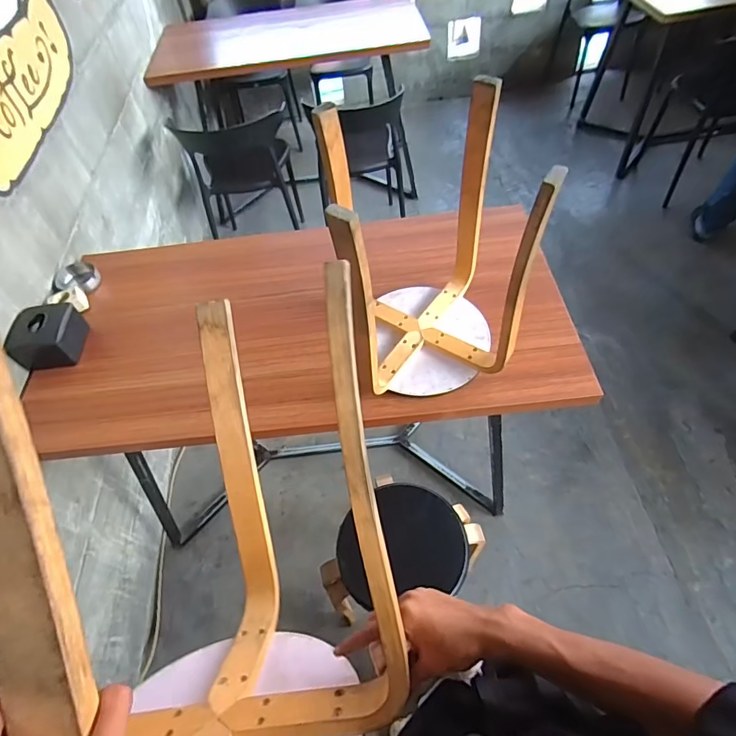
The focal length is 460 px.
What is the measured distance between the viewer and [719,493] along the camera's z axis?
4.722 feet

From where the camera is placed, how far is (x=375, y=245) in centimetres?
111.6

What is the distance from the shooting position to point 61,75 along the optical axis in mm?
1281

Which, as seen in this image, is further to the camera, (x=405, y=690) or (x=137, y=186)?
(x=137, y=186)

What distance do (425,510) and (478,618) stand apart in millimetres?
541

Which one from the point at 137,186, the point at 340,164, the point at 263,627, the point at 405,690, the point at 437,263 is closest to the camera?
the point at 405,690

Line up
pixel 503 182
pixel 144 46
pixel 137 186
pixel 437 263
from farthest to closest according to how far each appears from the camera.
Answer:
1. pixel 503 182
2. pixel 144 46
3. pixel 137 186
4. pixel 437 263

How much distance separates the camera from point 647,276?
6.131ft

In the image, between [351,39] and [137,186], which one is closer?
[137,186]

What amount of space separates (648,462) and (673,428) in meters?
0.188

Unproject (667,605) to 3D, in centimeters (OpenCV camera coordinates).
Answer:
(84.6, 67.0, 130.0)

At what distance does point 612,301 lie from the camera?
1.936 m

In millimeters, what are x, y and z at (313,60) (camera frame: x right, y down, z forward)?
(-289, -1624, 2432)

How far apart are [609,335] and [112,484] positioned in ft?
5.808

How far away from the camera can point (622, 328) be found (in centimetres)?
177.9

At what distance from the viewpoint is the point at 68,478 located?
1.103 m

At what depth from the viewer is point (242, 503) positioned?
597mm

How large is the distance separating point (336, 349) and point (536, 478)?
4.343ft

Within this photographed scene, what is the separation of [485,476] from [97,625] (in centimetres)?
115.5

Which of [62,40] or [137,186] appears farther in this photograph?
[137,186]

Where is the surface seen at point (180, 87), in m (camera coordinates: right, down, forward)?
(-0.890, -1.333, 2.188)

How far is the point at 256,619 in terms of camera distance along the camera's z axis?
0.589 metres

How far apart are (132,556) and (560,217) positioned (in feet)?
7.158
